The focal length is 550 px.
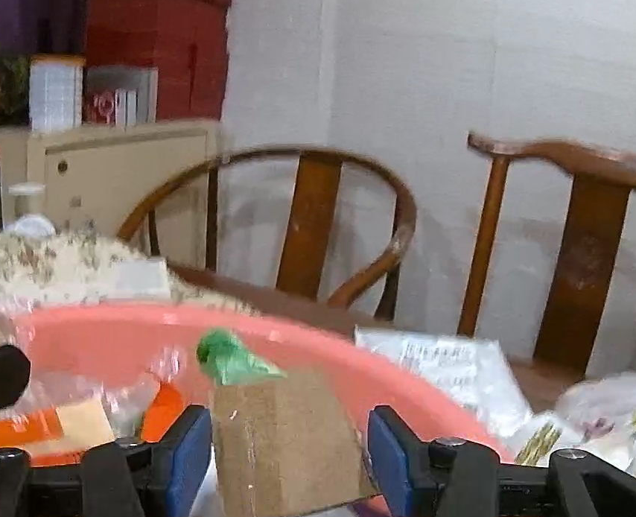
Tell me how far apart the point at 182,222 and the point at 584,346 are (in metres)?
1.010

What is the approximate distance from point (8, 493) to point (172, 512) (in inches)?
1.14

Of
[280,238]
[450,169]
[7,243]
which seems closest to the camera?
[7,243]

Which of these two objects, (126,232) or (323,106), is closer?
(126,232)

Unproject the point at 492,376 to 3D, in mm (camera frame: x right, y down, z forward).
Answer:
(165, 109, 499)

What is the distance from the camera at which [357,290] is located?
988 millimetres

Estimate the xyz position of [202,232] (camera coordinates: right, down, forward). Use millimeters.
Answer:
(-314, -72, 1509)

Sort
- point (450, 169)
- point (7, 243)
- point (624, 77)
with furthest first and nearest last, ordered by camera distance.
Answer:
point (450, 169) > point (624, 77) > point (7, 243)

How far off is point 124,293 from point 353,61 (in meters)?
1.090

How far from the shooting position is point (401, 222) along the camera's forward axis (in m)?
1.196

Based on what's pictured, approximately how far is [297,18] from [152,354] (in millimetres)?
1343

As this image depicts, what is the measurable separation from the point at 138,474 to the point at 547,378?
0.529 m

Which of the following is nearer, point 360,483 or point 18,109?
point 360,483

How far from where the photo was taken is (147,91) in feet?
4.178

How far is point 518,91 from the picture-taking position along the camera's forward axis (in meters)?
1.241

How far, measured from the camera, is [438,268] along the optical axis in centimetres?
142.4

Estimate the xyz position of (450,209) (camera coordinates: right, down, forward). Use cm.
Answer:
(33.4, -12.4, 138.1)

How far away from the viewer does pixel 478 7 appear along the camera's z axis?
4.059ft

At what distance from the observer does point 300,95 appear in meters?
1.516

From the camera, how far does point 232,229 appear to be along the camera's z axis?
1.637 m

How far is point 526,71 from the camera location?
122.1 cm

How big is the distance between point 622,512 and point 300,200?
1.392 m

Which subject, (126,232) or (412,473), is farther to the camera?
(126,232)
